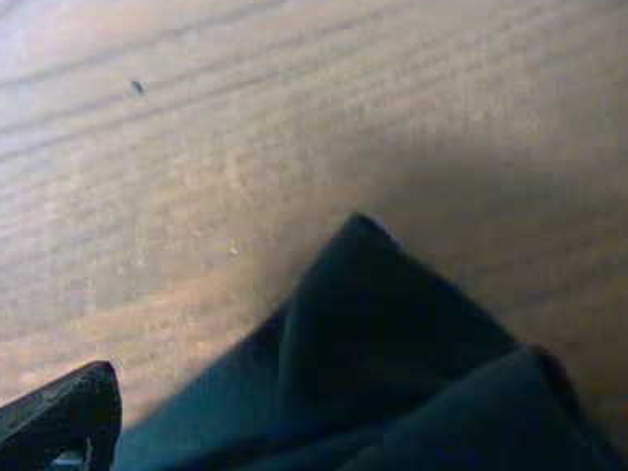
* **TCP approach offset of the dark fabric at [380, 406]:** 17 mm
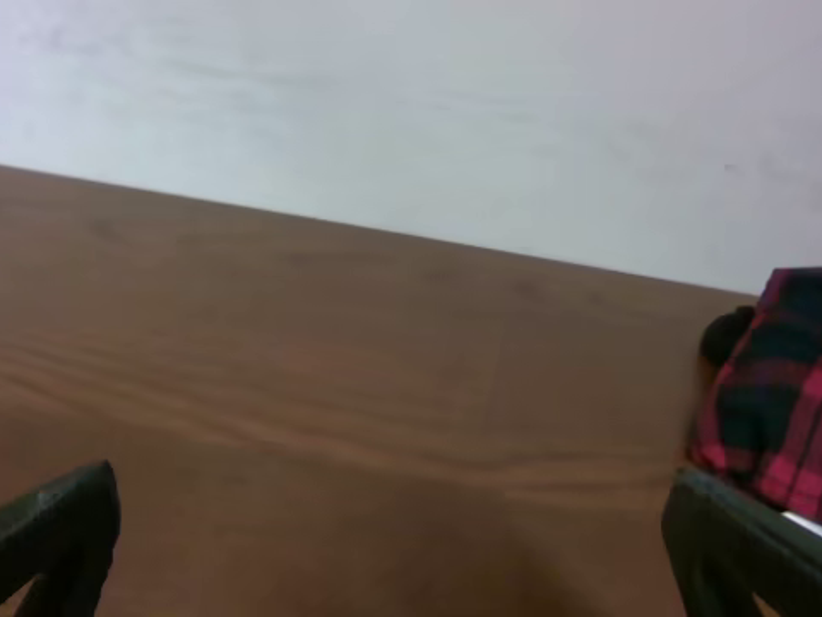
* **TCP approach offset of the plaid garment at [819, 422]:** 197 mm
